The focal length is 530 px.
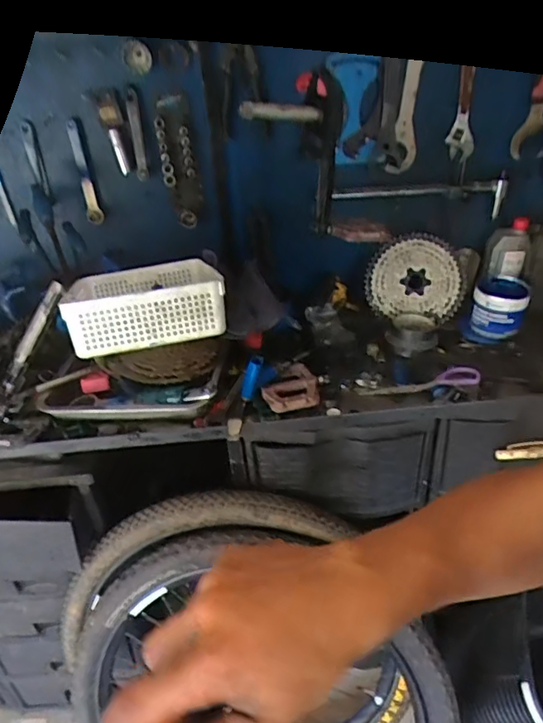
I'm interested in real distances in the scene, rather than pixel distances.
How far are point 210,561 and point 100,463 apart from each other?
1.048 feet

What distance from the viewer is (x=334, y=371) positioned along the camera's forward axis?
1.046 metres

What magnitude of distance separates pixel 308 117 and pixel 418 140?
35.5 cm

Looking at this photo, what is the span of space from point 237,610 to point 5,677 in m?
1.325

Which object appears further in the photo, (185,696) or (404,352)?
(404,352)

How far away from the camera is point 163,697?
0.255 m

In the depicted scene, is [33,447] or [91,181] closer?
[33,447]

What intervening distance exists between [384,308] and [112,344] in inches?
23.30

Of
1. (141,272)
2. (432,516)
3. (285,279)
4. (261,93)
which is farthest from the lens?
(285,279)

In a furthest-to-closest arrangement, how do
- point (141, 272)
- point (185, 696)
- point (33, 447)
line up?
point (141, 272) > point (33, 447) > point (185, 696)

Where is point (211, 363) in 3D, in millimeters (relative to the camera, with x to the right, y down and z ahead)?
(-103, 4, 902)

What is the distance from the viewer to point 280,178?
3.294 ft

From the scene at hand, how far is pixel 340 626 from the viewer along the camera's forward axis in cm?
28.6

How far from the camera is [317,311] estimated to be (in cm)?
112.6

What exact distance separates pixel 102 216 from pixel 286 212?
37.3 centimetres

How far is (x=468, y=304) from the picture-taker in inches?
42.33

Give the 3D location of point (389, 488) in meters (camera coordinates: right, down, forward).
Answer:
(0.225, 0.242, 1.005)

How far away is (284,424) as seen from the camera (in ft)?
2.909

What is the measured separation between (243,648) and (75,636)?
0.954 m

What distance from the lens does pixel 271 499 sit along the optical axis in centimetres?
95.8

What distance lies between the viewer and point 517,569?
35.5 cm

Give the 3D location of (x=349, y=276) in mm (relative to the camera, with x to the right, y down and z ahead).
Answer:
(168, -182, 1130)

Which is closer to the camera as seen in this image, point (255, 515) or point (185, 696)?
point (185, 696)
